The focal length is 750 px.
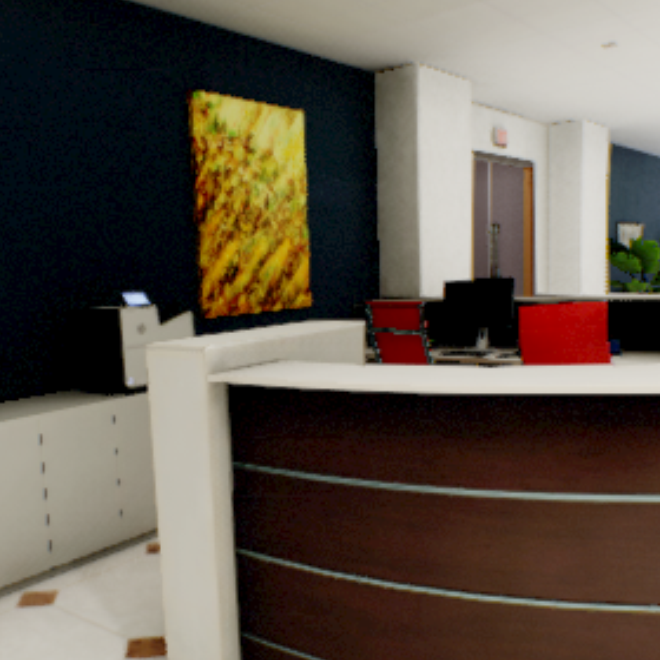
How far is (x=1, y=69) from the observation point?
12.3 feet

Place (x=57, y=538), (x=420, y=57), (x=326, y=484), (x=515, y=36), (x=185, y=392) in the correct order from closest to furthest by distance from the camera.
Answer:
(x=326, y=484) < (x=185, y=392) < (x=57, y=538) < (x=515, y=36) < (x=420, y=57)

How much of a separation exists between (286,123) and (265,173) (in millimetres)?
454

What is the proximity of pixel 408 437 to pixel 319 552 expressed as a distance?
45 cm

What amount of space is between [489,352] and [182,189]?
249 cm

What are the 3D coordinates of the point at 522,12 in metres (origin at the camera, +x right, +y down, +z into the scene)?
(1.22, -2.07, 5.28)

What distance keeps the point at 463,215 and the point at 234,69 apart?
2.77 m

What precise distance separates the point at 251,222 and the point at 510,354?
2.04 meters

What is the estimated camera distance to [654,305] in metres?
5.38

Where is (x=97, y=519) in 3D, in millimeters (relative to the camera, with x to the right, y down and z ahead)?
(-1187, 963, 3650)

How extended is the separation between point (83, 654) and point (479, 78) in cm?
599

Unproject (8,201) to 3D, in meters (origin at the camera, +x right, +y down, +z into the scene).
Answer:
(-1.68, -0.66, 3.78)

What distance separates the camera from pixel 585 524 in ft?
6.20

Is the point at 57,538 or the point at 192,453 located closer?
the point at 192,453

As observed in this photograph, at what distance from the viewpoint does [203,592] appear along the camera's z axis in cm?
227

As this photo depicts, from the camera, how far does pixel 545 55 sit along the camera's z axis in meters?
6.43

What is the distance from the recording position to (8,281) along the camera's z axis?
149 inches

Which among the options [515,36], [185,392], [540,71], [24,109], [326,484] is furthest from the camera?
[540,71]

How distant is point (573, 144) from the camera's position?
9704mm

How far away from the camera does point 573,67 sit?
22.7ft

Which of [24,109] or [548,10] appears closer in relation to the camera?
[24,109]

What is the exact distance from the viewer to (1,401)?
3742 millimetres

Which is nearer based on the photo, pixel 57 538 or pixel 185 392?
pixel 185 392
